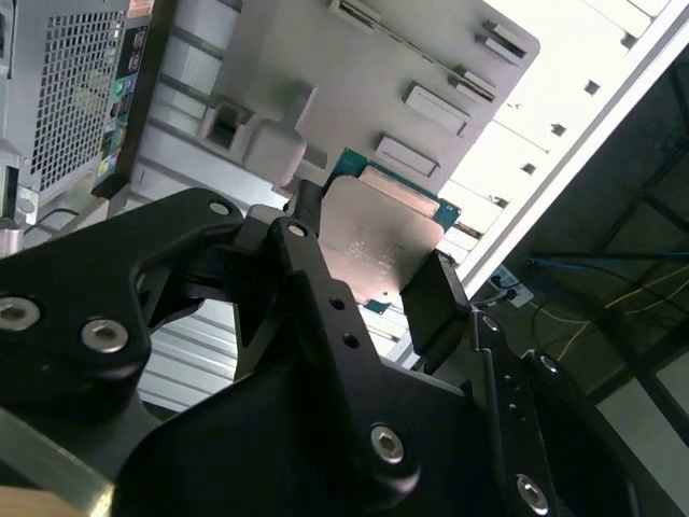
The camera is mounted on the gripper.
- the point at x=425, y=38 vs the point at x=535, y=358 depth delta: 22 cm
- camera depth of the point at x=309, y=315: 8 cm
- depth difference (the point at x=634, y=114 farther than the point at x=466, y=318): 102 cm
